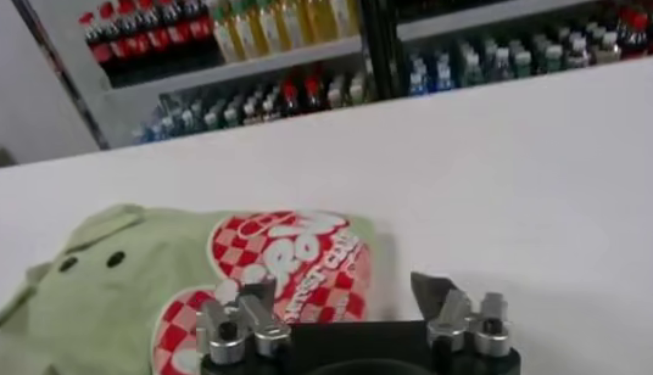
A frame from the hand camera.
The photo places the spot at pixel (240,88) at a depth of 60.1 inches.
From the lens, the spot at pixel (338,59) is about 54.2 inches away.
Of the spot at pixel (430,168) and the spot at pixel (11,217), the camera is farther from the spot at pixel (11,217).
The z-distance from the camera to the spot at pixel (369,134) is 18.1 inches.
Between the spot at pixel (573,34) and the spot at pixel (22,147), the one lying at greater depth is the spot at pixel (22,147).
